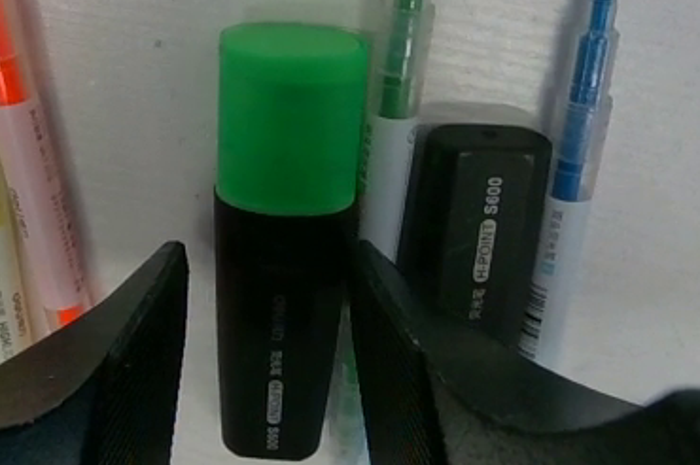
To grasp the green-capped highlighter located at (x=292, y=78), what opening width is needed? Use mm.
27 mm, roughly.
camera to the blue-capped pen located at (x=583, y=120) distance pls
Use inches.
Close to 6 in.
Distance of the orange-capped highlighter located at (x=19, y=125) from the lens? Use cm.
Close to 14 cm.
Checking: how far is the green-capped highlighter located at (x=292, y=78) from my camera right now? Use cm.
13 cm.
